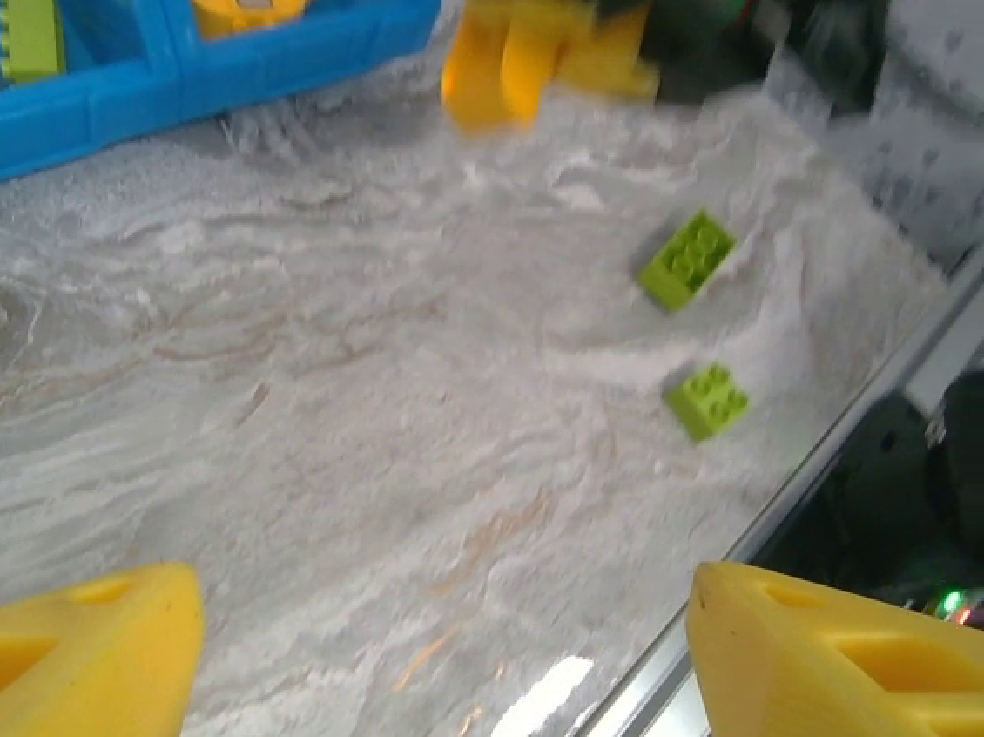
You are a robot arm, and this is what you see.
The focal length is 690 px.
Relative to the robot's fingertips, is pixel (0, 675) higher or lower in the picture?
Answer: lower
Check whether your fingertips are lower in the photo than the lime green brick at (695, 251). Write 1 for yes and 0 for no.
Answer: 1
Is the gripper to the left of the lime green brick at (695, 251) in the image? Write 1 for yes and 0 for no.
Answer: 1
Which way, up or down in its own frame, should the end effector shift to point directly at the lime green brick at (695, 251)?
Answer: down
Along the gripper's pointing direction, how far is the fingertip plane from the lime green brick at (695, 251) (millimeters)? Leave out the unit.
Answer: 322
